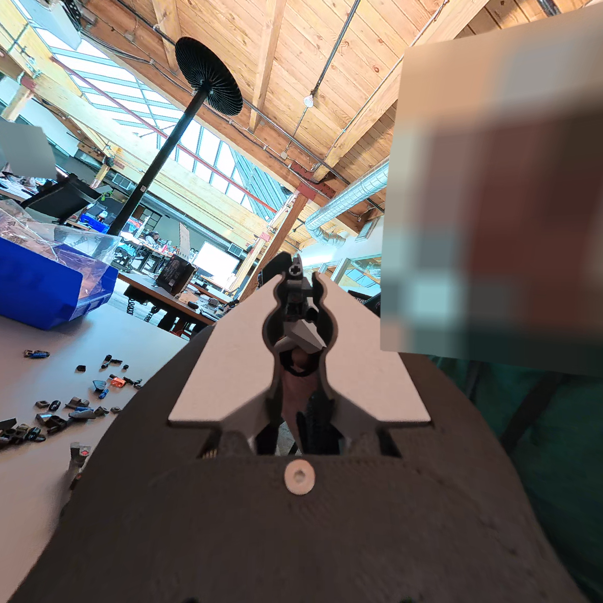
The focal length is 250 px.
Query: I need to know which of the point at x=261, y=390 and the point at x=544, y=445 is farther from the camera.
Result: point at x=544, y=445
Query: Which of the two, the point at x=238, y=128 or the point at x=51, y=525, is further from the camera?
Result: point at x=238, y=128
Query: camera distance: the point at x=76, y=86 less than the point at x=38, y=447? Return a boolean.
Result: False
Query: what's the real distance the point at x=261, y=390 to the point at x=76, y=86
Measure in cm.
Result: 783.6
